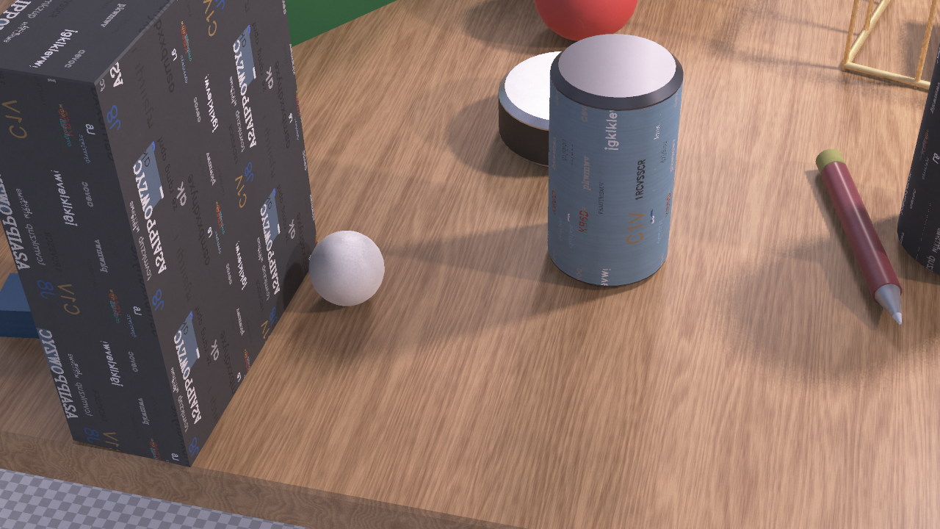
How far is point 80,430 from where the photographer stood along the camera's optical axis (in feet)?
2.10

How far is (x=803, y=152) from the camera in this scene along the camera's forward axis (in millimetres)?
807

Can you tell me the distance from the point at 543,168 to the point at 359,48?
7.27 inches

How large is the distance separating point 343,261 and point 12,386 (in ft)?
0.58

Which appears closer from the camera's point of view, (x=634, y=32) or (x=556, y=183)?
(x=556, y=183)

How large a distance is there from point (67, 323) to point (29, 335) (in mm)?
126

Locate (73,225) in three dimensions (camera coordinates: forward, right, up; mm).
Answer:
(545, -161, 16)

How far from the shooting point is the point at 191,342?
608mm

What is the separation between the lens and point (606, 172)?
2.181 feet

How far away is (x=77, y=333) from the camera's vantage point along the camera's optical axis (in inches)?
23.24

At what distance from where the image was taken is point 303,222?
71.6cm

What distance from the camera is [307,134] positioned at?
2.742ft

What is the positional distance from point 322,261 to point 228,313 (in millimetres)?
68

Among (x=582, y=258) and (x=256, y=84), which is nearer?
(x=256, y=84)

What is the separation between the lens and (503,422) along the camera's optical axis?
648 mm

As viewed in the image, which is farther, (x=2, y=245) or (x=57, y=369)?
(x=2, y=245)

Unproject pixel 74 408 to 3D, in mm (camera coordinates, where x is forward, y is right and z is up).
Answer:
(629, -186, -68)
